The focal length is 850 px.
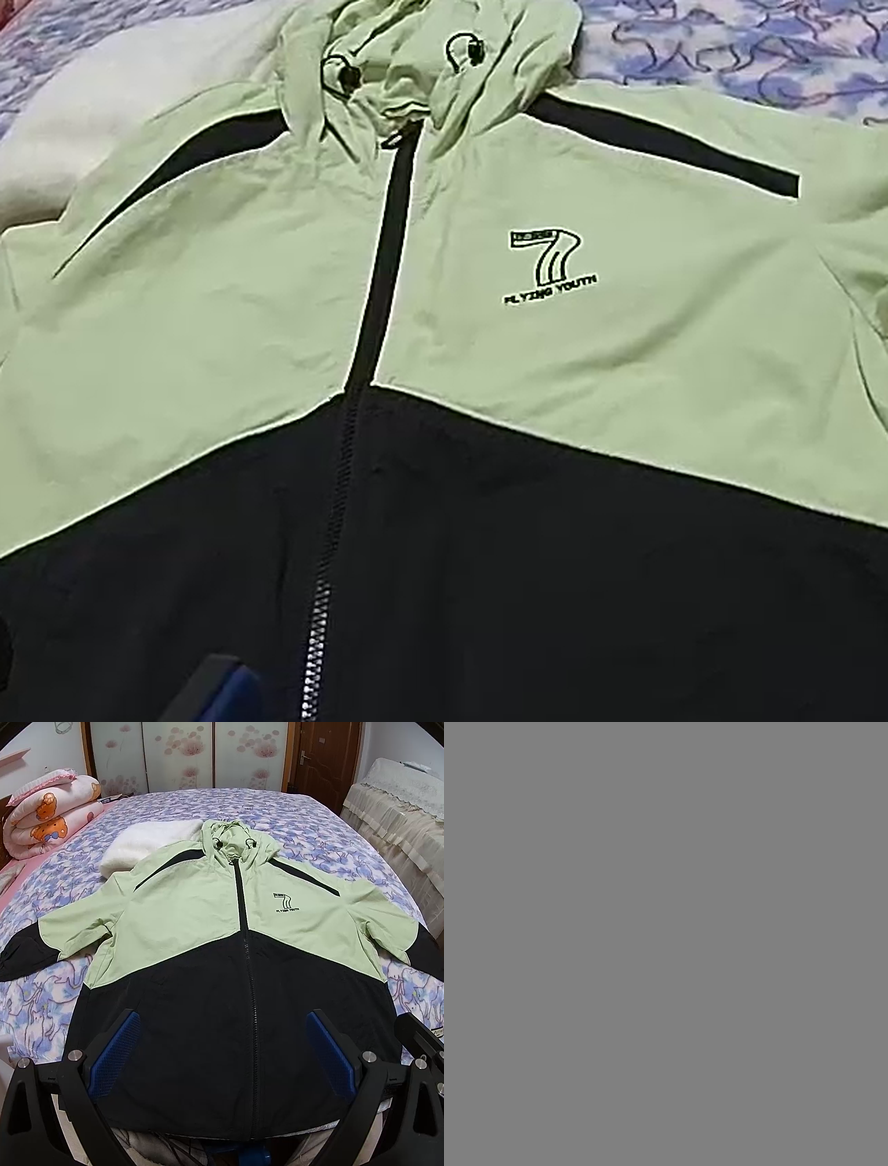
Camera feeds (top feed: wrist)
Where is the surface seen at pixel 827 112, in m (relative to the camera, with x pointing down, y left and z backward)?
(-0.172, -0.251, -0.510)

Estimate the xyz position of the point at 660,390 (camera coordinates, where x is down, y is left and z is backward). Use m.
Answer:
(0.013, -0.099, -0.378)

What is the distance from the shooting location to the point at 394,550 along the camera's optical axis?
0.349m

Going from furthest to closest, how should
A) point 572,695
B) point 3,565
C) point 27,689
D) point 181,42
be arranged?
point 181,42, point 3,565, point 27,689, point 572,695

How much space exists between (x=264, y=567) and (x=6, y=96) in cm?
88.1

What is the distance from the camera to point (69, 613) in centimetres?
36.2

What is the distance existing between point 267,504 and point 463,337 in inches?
5.22

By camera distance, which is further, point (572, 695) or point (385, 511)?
point (385, 511)

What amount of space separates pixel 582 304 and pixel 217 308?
0.215 metres

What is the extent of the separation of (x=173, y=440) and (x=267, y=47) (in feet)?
1.163

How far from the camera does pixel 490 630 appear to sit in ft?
1.028

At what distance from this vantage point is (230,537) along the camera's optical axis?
372 millimetres

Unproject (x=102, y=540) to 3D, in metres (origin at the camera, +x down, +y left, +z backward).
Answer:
(0.084, 0.172, -0.389)

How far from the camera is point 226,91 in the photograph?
1.918ft

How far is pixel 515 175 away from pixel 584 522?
0.830 feet

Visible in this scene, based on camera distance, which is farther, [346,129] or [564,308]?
[346,129]

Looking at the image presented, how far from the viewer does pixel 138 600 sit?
1.175 ft

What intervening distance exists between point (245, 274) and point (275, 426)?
0.431ft

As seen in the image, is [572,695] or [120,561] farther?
[120,561]

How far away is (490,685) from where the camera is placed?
11.67 inches

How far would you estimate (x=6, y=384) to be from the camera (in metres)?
0.466

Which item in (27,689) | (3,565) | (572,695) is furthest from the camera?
(3,565)

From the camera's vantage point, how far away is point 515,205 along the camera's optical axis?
497mm
